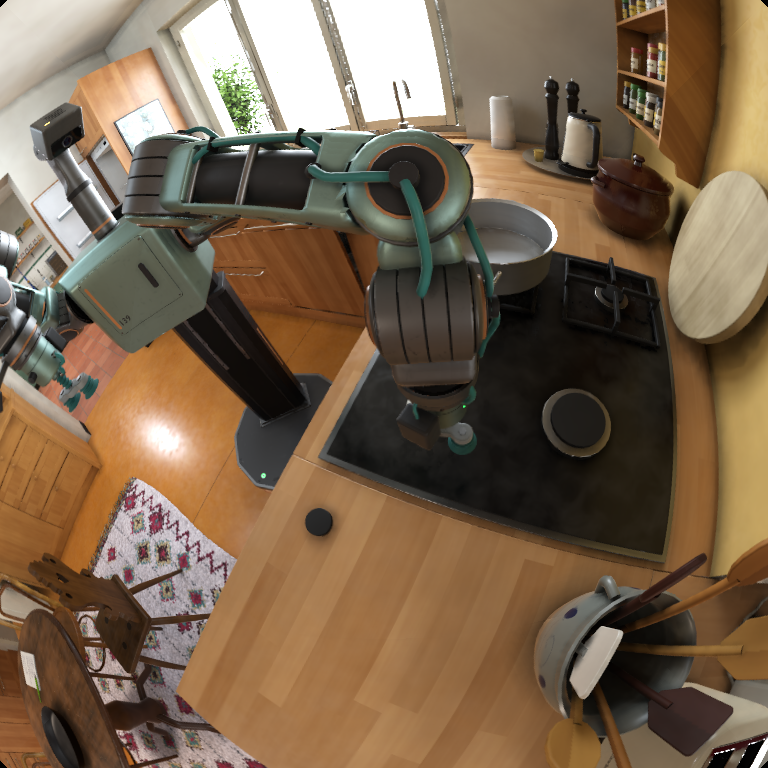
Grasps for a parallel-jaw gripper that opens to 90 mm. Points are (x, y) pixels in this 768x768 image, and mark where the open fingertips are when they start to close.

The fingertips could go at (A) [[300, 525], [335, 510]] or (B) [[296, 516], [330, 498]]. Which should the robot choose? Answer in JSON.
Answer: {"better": "A", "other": "slips"}

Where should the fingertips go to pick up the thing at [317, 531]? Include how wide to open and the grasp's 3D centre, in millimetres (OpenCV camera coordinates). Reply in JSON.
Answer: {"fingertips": [[293, 522], [346, 524]], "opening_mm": 79, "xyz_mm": [-90, 193, 416]}

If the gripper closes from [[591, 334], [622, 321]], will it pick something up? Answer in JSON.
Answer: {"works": true}

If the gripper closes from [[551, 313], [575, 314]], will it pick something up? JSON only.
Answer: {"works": true}

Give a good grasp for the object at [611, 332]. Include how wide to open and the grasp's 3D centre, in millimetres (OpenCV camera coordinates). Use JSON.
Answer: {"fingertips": [[597, 309], [636, 311]], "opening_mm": 90, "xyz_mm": [432, -135, 481]}

